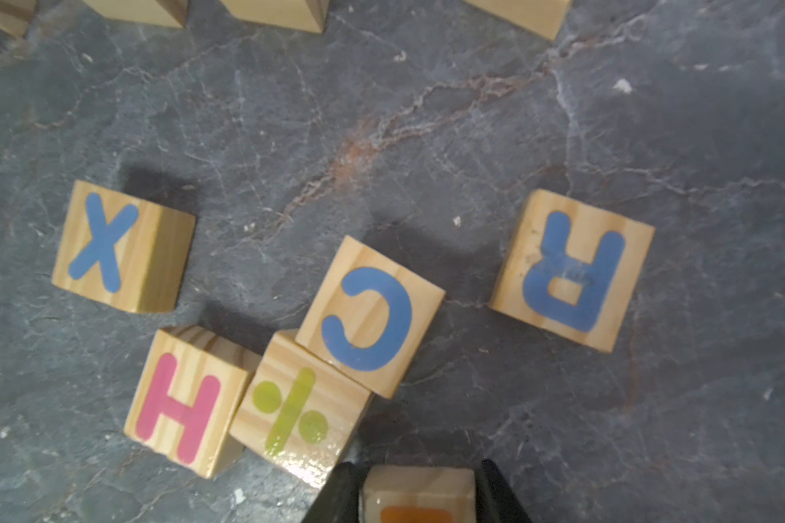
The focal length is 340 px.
Is the sign block located at x=302, y=409 too wide to go between the gripper's fingers at their full opening of 4.7 centimetres? (yes/no) no
Left or right: in which direction does the cube located at x=197, y=374 need to move to be horizontally centred, with the camera kept still? right
To move the cube located at x=197, y=374 onto the spot where the sign block located at x=302, y=409 is, which way and how far in camera left/right, up/down and forward/back? Measure in cm. Roughly is fine. Use signs: + is right and down and forward. (3, 1, 0)
